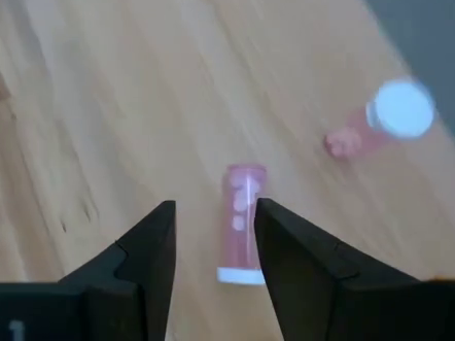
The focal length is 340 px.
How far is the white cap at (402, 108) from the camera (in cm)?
14.7
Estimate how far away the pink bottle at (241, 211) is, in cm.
19.4
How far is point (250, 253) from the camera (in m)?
0.190
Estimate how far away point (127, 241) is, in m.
0.075
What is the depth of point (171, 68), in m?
0.217
